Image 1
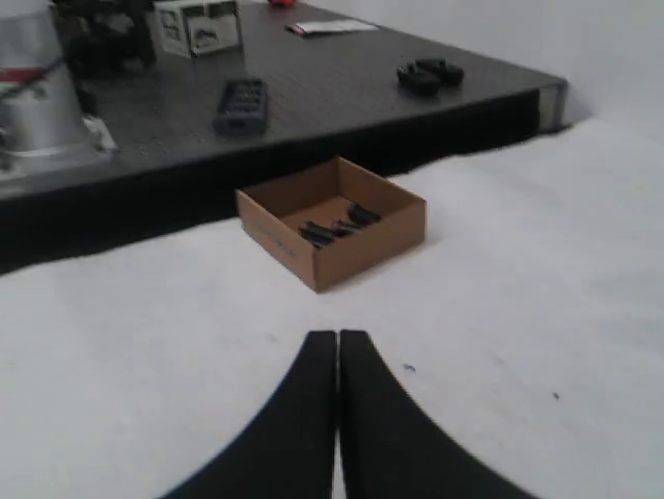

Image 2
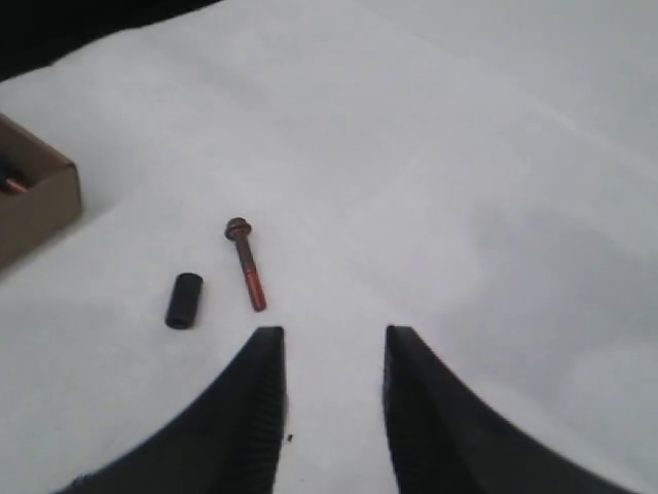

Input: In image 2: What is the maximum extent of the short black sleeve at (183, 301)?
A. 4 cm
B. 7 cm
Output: A. 4 cm
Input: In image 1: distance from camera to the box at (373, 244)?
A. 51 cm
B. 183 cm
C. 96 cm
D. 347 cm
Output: A. 51 cm
